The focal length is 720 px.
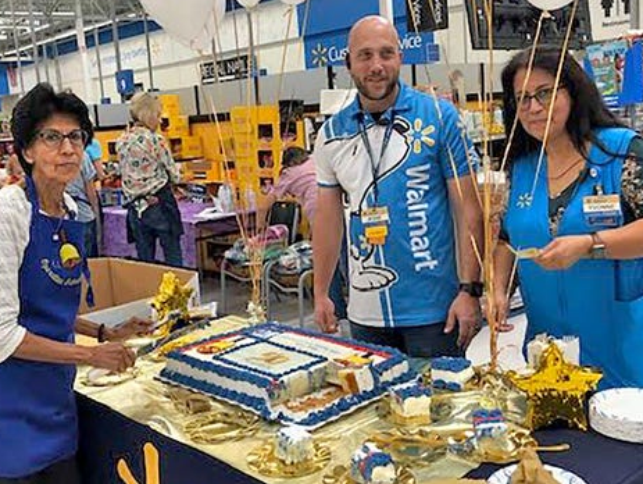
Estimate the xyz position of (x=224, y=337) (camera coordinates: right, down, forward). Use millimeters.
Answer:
(-263, 257, 1943)

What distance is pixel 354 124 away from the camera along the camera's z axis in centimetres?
219

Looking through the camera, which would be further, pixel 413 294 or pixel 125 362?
pixel 413 294

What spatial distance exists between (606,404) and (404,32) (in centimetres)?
968

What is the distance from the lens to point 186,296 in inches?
90.6

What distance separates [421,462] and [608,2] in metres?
6.31

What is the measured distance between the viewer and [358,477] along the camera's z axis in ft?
4.08

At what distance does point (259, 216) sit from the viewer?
16.7 feet

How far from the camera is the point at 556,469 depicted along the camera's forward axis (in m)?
1.26

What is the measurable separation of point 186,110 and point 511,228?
270 inches

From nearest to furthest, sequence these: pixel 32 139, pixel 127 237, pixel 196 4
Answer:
1. pixel 32 139
2. pixel 196 4
3. pixel 127 237

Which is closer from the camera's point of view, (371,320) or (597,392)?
(597,392)

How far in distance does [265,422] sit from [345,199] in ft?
3.09

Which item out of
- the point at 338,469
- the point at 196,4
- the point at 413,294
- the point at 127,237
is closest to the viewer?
the point at 338,469

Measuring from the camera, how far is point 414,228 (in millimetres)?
2104

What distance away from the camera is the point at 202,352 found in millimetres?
1807

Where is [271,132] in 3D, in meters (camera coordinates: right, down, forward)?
(-0.47, -1.03, 6.79)

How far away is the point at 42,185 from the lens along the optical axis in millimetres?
1574

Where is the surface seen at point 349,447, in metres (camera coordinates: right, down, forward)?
(0.05, 0.40, 1.43)

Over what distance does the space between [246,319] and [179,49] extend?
1590 cm

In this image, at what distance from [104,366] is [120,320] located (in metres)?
0.87

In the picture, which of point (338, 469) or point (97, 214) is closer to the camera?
point (338, 469)

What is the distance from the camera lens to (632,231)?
1.64 meters
